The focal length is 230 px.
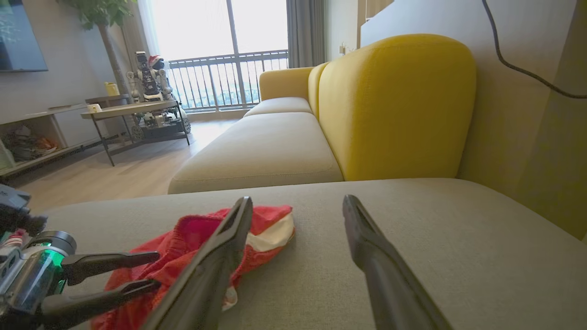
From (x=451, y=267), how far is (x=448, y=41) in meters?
0.543

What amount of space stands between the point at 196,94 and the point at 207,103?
23.3 centimetres

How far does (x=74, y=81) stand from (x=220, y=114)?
193.1cm

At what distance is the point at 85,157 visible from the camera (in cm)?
235.1

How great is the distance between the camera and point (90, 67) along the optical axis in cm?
278.2

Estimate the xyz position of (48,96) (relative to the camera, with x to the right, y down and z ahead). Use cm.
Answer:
(-261.7, -93.1, 226.9)

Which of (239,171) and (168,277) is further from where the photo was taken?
(239,171)

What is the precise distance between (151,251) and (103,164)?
2.488 meters

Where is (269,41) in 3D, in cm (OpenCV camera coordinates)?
(-39.5, -231.1, 366.2)

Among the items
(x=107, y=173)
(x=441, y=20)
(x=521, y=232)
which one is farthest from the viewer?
(x=107, y=173)

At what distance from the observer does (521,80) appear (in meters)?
0.445

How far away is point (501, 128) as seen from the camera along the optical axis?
505 mm

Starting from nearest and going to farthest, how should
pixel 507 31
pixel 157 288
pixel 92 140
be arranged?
1. pixel 157 288
2. pixel 507 31
3. pixel 92 140

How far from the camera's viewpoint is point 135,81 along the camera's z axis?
2651mm

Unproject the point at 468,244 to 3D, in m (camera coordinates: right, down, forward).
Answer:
(0.240, 0.085, 0.306)

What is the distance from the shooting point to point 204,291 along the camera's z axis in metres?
0.068

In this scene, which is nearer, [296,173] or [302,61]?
[296,173]

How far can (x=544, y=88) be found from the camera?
1.325ft

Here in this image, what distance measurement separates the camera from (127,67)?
3.263 meters

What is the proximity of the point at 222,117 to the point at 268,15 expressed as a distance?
1777 millimetres

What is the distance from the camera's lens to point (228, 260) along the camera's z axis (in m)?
0.083

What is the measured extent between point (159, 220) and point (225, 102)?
4.098 meters

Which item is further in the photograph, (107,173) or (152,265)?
(107,173)
